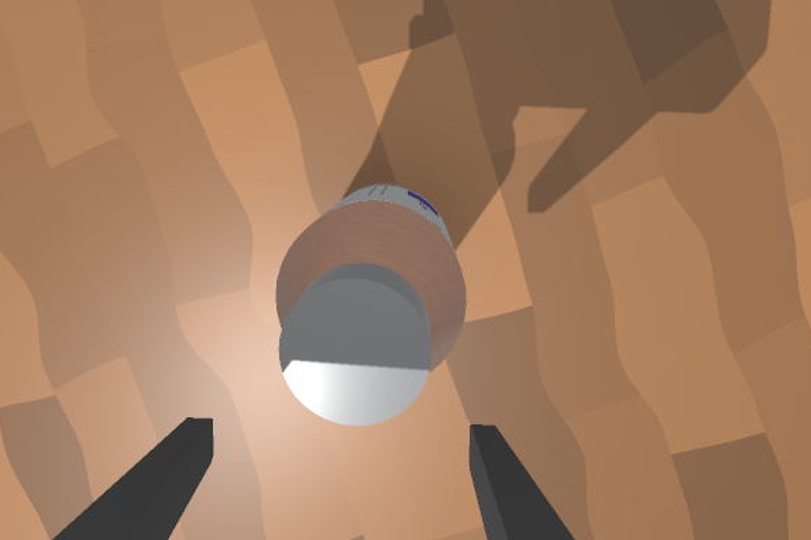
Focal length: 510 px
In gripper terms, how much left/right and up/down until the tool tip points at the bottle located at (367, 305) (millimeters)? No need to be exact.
right by 7 millimeters and up by 38 millimeters

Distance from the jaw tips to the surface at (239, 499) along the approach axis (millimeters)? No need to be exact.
100 millimeters

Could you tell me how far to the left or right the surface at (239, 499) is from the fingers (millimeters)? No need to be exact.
left by 55 millimeters

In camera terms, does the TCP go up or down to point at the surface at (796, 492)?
down

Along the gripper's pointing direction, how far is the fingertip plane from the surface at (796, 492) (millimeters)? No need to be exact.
88 millimeters

